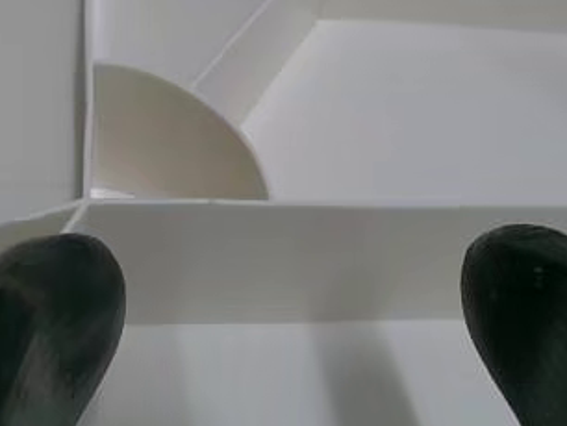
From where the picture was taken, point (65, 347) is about 3 in away.
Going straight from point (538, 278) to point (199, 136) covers 3 in.
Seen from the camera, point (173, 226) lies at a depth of 5 in.
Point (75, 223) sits 4 in from the camera.
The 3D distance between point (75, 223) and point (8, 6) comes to 4 in.
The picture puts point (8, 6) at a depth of 7 in.
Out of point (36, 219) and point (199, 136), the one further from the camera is point (199, 136).
